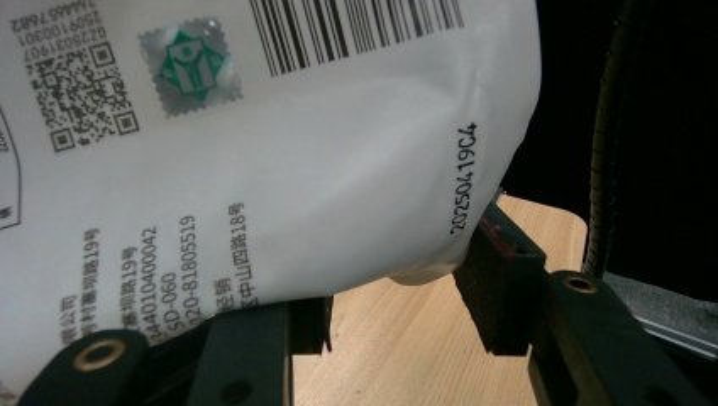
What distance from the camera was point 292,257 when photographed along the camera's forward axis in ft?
0.20

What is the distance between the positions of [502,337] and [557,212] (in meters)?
0.34

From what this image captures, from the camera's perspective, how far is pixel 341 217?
0.197 ft

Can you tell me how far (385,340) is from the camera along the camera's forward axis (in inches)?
9.24

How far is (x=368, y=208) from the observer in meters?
0.06

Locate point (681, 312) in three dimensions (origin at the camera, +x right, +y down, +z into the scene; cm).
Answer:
(93.5, 31.6, 105.9)

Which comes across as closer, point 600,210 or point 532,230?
point 600,210

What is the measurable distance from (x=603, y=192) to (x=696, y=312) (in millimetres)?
1260

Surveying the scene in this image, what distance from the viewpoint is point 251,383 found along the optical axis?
0.157ft

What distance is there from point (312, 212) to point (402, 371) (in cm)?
18.7

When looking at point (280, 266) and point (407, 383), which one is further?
point (407, 383)

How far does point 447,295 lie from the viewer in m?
0.27

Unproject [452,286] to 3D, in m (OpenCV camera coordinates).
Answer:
(0.070, 0.063, 0.276)

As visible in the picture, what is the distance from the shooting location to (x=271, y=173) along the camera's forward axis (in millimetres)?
63

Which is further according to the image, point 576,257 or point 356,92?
point 576,257

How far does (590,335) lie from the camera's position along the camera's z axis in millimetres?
57

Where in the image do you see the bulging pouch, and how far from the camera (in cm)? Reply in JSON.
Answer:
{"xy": [295, 151], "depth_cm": 6.3}
